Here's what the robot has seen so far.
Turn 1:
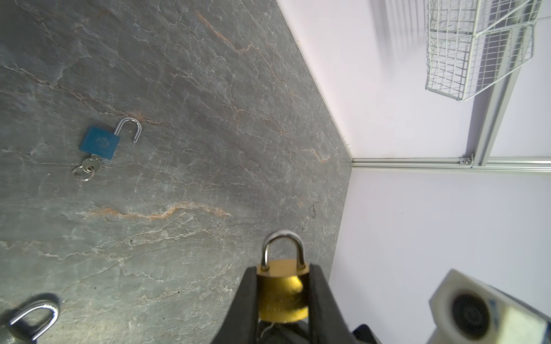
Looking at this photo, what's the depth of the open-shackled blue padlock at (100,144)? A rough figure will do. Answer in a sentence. It's about 190 millimetres away.
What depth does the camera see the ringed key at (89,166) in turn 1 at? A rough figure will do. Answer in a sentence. It's about 188 millimetres away.
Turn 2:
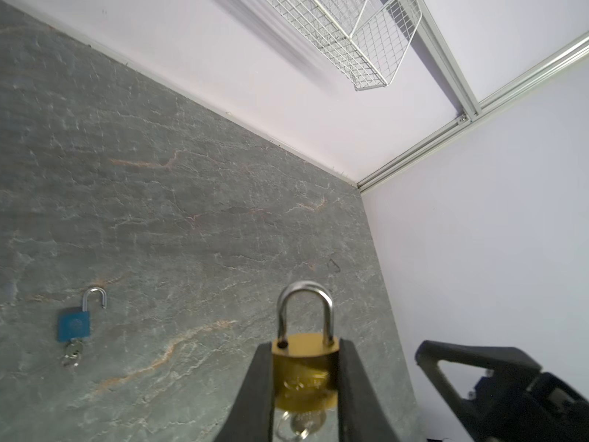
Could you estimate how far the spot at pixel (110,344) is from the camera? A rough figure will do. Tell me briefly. Roughly 285 millimetres from the viewpoint.
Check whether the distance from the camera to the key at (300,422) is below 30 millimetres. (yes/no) no
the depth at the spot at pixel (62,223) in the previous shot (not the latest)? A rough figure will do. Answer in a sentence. Its depth is about 180 millimetres.
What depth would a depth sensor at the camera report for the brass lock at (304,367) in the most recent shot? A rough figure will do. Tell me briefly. Looks like 78 millimetres.
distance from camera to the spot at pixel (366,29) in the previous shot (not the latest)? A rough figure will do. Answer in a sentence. The spot at pixel (366,29) in the previous shot (not the latest) sits about 435 millimetres away.
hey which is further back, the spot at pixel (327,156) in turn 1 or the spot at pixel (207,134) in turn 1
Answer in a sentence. The spot at pixel (327,156) in turn 1 lies farther out.
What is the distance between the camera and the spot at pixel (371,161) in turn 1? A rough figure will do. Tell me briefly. Close to 818 millimetres.
